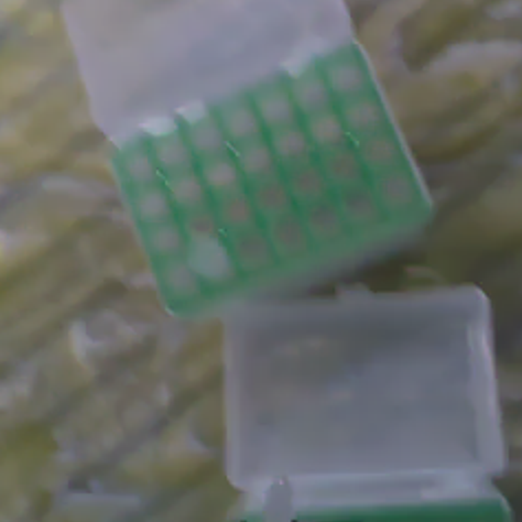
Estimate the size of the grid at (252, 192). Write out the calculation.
Actual span ≈ 12.4 cm
Edge pixels: (139, 238), (399, 135)
Span in pixels = sqrt((399 - 139)^2 + (238 - 135)^2) = 280 px
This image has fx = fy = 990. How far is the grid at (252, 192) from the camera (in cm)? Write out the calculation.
Depth = focal length * actual span / span in pixels = 990 * 12.4 / 280 = 43.8 cm
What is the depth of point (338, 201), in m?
0.435
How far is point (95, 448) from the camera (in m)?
0.588
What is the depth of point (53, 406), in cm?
58.9
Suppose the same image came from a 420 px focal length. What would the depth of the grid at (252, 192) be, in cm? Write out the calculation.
Depth = focal length * actual span / span in pixels = 420 * 12.4 / 280 = 18.6 cm
